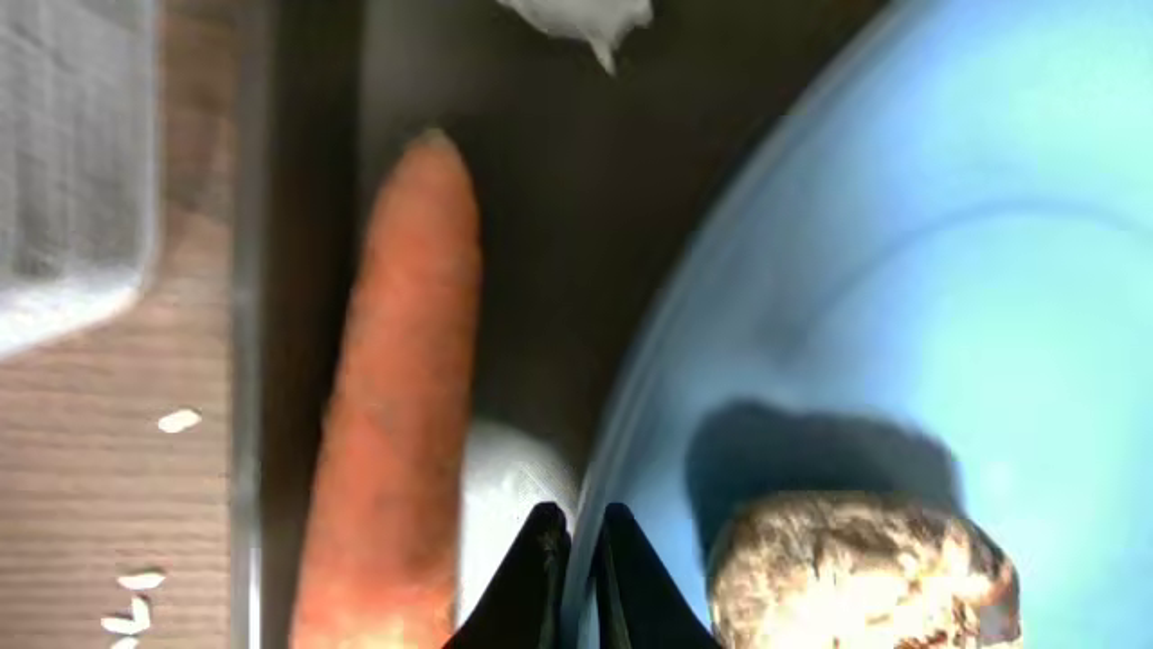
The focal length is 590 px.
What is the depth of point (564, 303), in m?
0.107
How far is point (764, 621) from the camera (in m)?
0.097
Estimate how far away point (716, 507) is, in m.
0.111
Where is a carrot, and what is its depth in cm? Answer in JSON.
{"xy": [379, 570], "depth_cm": 8.9}
